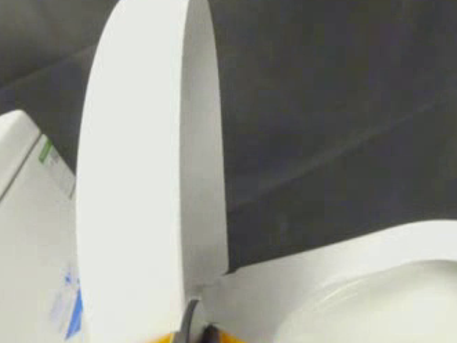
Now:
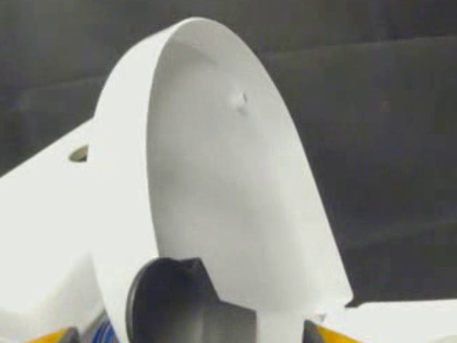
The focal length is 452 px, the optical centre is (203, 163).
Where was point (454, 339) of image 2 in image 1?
[355, 282]
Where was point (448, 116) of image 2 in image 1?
[295, 57]
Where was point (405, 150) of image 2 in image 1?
[261, 102]
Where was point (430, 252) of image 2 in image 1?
[331, 191]
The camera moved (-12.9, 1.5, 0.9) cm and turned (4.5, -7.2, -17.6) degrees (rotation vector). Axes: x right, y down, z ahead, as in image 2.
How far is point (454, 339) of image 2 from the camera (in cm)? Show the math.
Same point in image 1: (355, 282)
Lens distortion: too large to triangulate
Depth by eye: about 41.6 cm
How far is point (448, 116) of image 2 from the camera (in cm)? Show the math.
Same point in image 1: (295, 57)
Lens distortion: too large to triangulate
Depth by eye: about 67.0 cm
